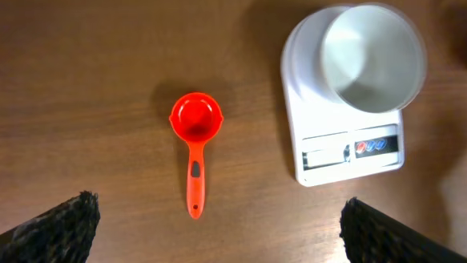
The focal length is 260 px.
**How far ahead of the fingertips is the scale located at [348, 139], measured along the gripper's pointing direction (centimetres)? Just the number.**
22

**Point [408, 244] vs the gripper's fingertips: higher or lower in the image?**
lower

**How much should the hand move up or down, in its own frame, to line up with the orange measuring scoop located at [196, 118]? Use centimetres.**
down: 7

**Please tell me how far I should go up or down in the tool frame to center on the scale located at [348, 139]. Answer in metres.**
down: 0.10

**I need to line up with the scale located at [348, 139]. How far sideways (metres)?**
right: 0.16

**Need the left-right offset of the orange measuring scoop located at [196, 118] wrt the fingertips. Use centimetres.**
left: 3

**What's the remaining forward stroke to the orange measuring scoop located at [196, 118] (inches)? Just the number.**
9

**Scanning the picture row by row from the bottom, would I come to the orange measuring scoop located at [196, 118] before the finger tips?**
no

